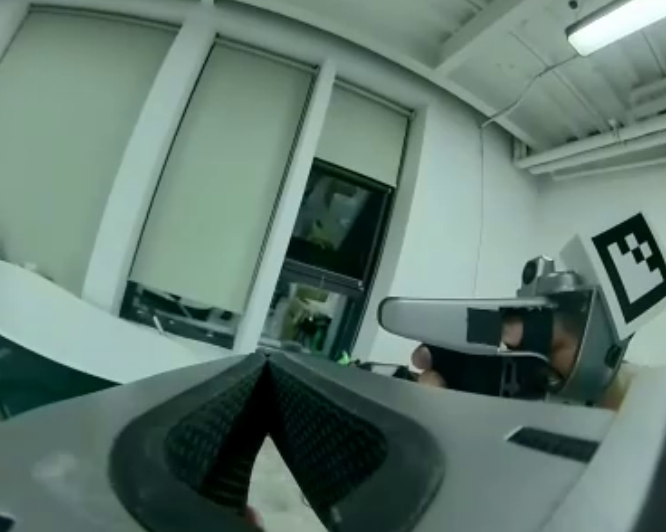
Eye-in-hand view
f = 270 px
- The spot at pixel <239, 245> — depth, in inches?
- Around 65.5 in
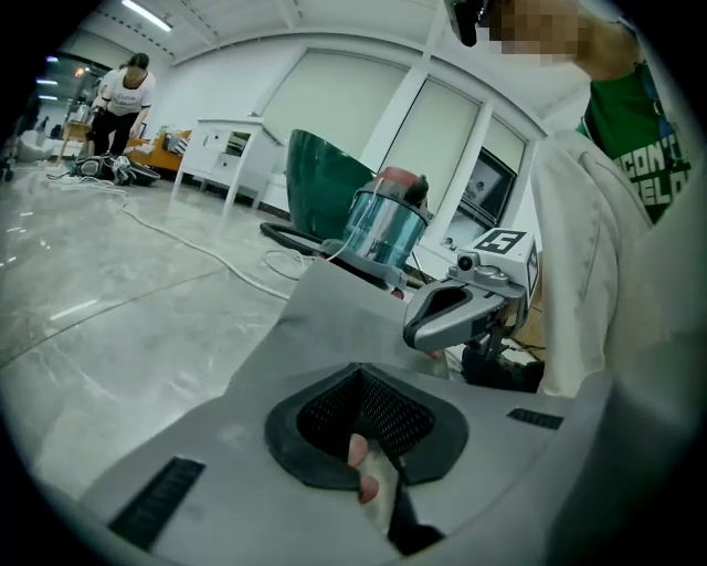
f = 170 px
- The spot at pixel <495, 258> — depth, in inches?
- Around 6.2 in
